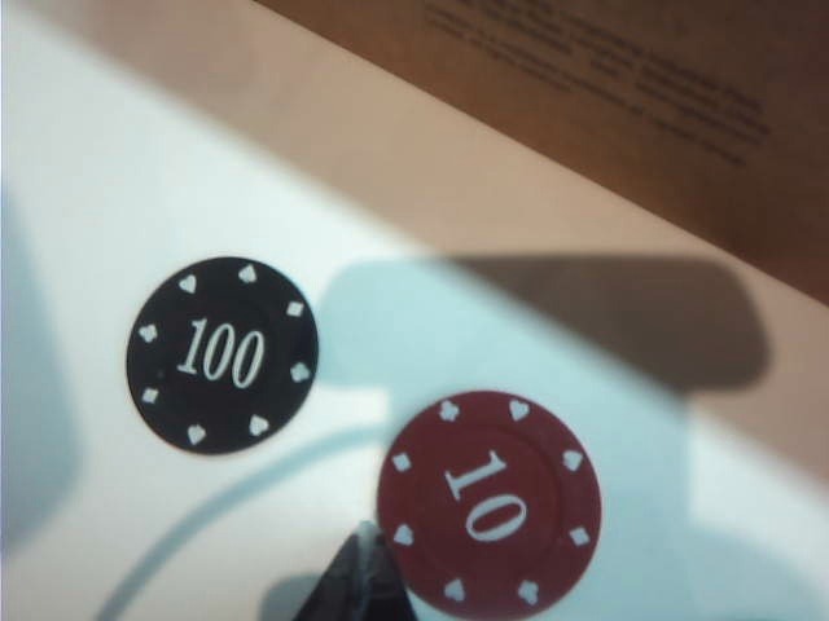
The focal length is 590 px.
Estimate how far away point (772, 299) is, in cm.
10.3
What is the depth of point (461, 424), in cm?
10.6
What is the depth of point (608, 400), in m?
0.104
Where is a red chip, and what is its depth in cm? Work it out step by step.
Location: (490, 503)
Opposite edges: (378, 505), (600, 505)
Size in the image = 600 - 378 = 222 px
Actual size ≈ 3.9 cm
Depth = focal length * actual size / size in the image = 590 * 3.9 / 222 = 10.4 cm
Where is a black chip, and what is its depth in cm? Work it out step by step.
Location: (223, 348)
Opposite edges: (222, 258), (222, 452)
Size in the image = 452 - 258 = 194 px
Actual size ≈ 3.8 cm
Depth = focal length * actual size / size in the image = 590 * 3.8 / 194 = 11.6 cm
